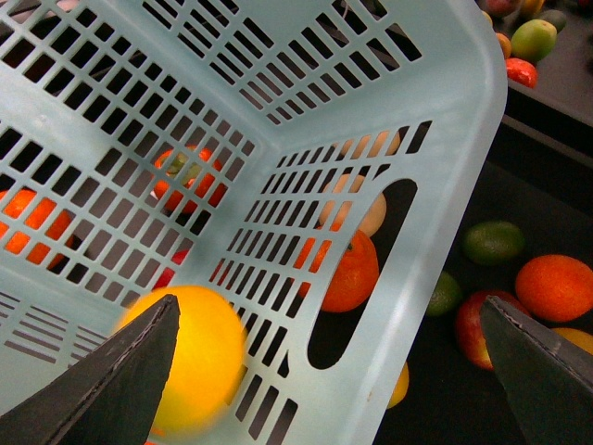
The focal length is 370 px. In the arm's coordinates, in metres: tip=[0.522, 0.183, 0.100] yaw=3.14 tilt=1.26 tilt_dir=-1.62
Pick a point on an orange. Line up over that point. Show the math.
Orange: at (352, 273)
Spot straight below the gripper: (281, 415)
Error right in the image ≈ 0.082 m
Error up in the image ≈ 0.170 m
Image right, in the arm's axes = (cos(yaw), sin(yaw)) = (cos(3.14), sin(3.14)) = (-1.000, 0.002)
Image up, in the arm's axes = (-sin(yaw), cos(yaw)) = (-0.002, -1.000)
Move = error right · image right + error up · image up = 0.082 · (-1.000, 0.002) + 0.170 · (-0.002, -1.000) = (-0.082, -0.170) m
Goal = tip + move = (0.522, 0.183) + (-0.082, -0.170) = (0.440, 0.013) m
Distance to move = √((-0.082)² + (-0.170)²) = 0.189 m
Lined up to begin with (within 0.02 m)? 0.189 ≥ 0.02, so no
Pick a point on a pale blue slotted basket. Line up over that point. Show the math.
Pale blue slotted basket: at (435, 121)
Spot straight below the gripper: (281, 415)
Error right in the image ≈ 0.076 m
Error up in the image ≈ 0.138 m
Image right, in the arm's axes = (cos(yaw), sin(yaw)) = (cos(3.14), sin(3.14)) = (-1.000, 0.002)
Image up, in the arm's axes = (-sin(yaw), cos(yaw)) = (-0.002, -1.000)
Move = error right · image right + error up · image up = 0.076 · (-1.000, 0.002) + 0.138 · (-0.002, -1.000) = (-0.076, -0.138) m
Goal = tip + move = (0.522, 0.183) + (-0.076, -0.138) = (0.446, 0.045) m
Distance to move = √((-0.076)² + (-0.138)²) = 0.158 m
Lined up to begin with (within 0.02 m)? 0.158 ≥ 0.02, so no
